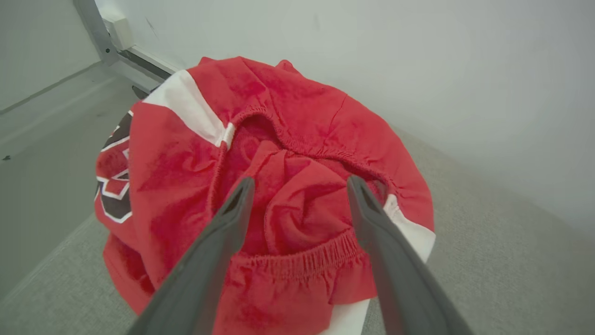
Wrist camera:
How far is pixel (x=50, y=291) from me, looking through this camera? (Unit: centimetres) 16.1 cm.
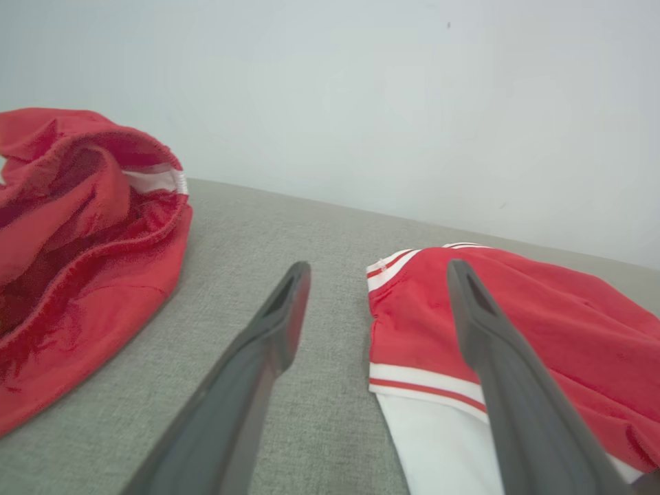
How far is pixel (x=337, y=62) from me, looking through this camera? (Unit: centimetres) 52.8 cm.
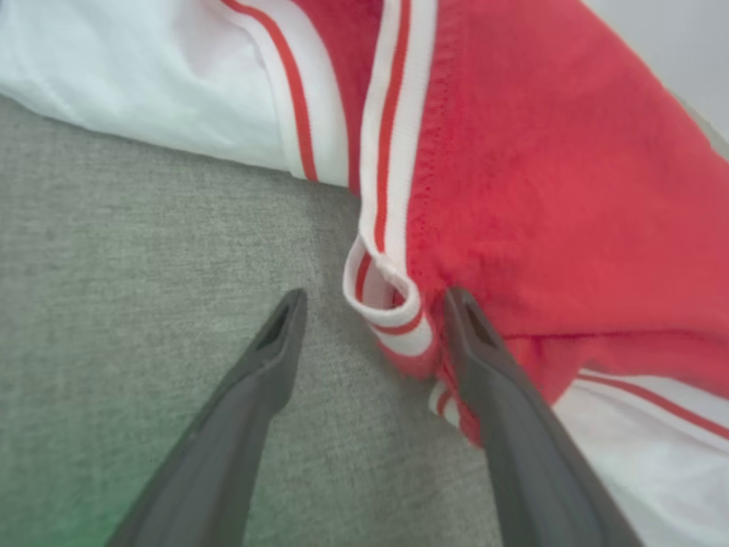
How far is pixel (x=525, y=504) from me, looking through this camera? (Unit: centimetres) 5.8 cm.
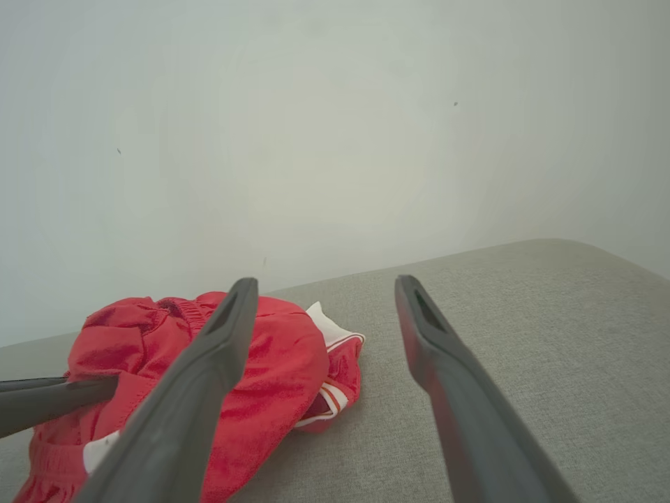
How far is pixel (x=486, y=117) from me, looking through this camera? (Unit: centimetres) 59.5 cm.
